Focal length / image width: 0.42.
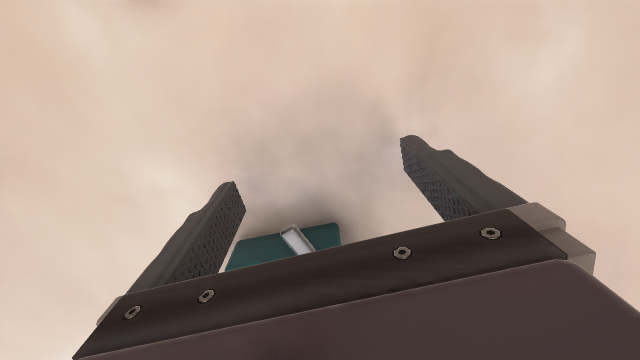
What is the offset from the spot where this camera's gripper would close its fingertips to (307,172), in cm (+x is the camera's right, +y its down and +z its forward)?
(-0.9, -0.3, 2.9)

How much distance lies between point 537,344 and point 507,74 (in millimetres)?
198

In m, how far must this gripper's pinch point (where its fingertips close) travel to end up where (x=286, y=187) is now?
0.044

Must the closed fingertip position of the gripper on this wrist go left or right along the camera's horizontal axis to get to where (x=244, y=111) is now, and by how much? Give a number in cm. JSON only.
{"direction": "left", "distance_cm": 5.3}

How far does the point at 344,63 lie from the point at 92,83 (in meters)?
0.170

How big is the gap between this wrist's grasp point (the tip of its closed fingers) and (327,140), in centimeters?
3.3

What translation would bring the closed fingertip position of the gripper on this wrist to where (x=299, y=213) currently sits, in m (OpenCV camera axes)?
(-0.016, 0.030, 0.044)

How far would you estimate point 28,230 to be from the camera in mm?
234

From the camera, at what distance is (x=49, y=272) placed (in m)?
0.253

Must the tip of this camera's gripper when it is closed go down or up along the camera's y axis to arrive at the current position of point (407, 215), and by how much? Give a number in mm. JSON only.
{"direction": "down", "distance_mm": 32}

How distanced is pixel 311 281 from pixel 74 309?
33.0 cm

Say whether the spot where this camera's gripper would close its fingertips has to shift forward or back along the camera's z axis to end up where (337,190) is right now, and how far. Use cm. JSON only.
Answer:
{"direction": "forward", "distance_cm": 3.6}

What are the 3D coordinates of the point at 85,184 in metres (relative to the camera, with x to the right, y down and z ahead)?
(-0.183, 0.004, 0.217)

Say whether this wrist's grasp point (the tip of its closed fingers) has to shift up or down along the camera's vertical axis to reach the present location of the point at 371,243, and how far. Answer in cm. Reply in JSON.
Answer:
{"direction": "down", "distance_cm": 1.9}

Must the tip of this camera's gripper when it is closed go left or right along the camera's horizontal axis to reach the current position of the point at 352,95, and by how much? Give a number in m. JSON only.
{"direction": "right", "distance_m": 0.023}

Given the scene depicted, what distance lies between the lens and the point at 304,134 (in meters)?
0.203

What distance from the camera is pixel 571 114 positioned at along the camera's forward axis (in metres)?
0.199

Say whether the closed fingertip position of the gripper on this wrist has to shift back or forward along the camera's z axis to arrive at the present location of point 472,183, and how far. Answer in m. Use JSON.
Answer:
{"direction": "back", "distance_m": 0.081}

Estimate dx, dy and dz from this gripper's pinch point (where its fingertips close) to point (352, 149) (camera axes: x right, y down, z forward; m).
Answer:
(0.025, -0.020, 0.022)

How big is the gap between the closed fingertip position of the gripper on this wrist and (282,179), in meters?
0.043
